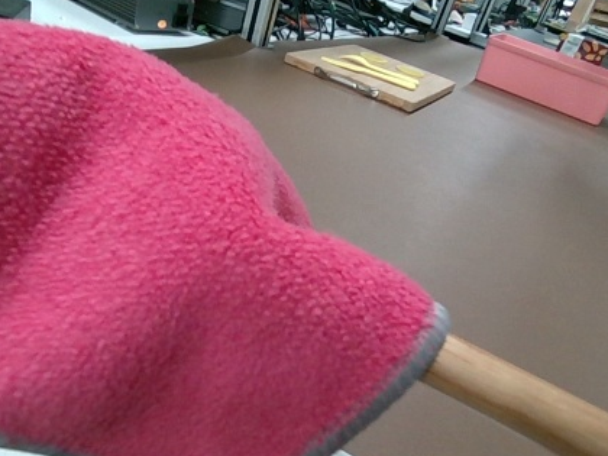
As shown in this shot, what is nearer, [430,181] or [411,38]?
[430,181]

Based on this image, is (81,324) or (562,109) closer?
(81,324)

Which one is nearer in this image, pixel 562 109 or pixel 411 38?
pixel 562 109

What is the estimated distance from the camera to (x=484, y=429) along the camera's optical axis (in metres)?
0.318

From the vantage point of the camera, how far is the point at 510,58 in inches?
52.12

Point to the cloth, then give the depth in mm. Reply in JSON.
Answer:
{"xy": [122, 277], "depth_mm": 123}

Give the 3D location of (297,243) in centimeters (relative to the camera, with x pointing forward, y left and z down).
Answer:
(12.7, 0.2, 0.4)

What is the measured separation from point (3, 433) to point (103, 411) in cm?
2.2

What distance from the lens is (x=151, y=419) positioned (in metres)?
0.129

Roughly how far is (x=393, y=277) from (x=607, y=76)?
1.367m

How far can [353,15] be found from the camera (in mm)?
1599

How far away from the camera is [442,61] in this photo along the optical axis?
1.483m

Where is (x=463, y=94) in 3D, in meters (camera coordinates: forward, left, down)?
(1.194, -0.329, -0.274)

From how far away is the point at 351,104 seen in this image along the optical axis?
2.807 ft

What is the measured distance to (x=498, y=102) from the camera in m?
1.225

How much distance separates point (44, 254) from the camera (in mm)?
127

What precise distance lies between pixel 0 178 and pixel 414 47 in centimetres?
158.0

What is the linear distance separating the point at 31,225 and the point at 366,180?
1.626 ft
